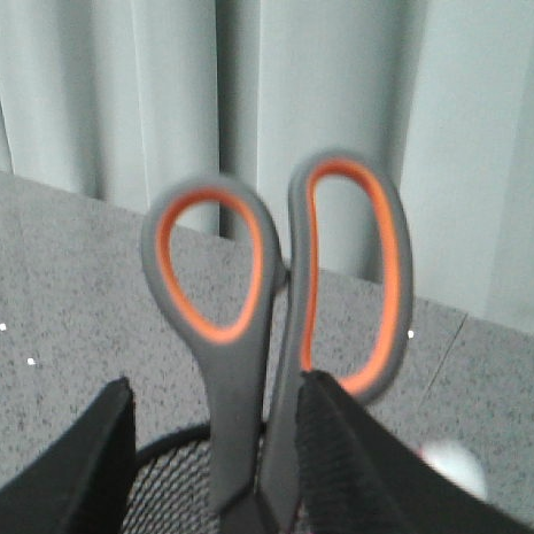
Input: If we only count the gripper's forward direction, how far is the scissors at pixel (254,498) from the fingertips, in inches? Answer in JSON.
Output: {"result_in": 1}
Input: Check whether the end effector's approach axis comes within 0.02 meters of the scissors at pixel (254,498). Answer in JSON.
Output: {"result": false}
